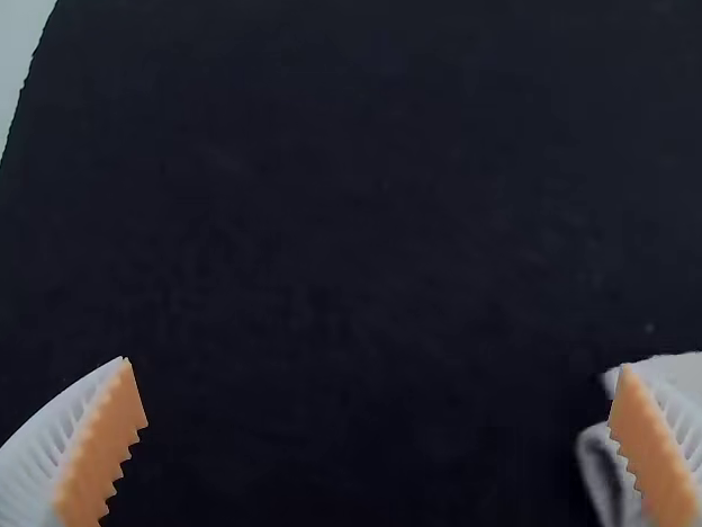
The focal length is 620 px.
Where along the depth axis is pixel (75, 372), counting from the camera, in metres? ~0.213m.
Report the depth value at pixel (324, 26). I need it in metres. ~0.330m.
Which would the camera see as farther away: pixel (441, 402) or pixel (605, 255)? Pixel (605, 255).
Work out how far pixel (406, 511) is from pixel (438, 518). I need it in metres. ~0.011m.
